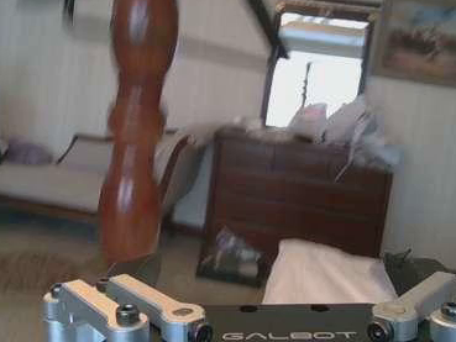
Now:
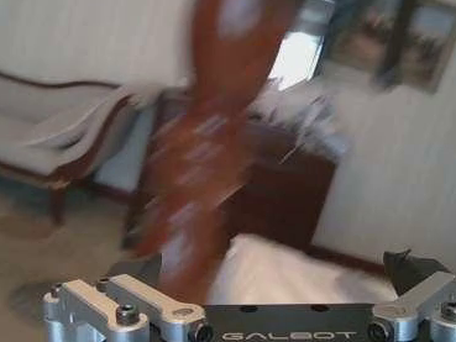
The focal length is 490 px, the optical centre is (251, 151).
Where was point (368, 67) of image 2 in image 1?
[414, 78]
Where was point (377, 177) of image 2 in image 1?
[441, 184]
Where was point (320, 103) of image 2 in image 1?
[366, 118]
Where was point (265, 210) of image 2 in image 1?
[328, 228]
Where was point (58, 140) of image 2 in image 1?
hidden
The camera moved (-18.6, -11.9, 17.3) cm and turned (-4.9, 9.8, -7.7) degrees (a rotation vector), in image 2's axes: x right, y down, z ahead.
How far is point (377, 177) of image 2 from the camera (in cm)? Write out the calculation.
Same point in image 1: (441, 184)
Lens distortion: small
Corrected for the turn = (441, 184) rotated by (4.9, -9.8, 7.7) degrees = (346, 160)
Disparity in x = 346 - 377 = -31 px
Pixels from centre = 346 - 251 = 95 px
Depth = (focal length · move right - pixels from centre · move ahead) / disparity = (490 · (-18.6) - 95 · 17.3) / (-31) = (-9114 - 1643.5) / (-31) = -10757.5 / (-31) = 347.0 cm
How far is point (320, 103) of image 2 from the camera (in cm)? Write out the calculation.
Same point in image 1: (366, 118)
Lens distortion: small
Corrected for the turn = (366, 118) rotated by (4.9, -9.8, 7.7) degrees = (287, 87)
Disparity in x = 287 - 320 = -33 px
Pixels from centre = 287 - 251 = 36 px
Depth = (focal length · move right - pixels from centre · move ahead) / disparity = (490 · (-18.6) - 36 · 17.3) / (-33) = (-9114 - 622.8) / (-33) = -9736.8 / (-33) = 295.1 cm
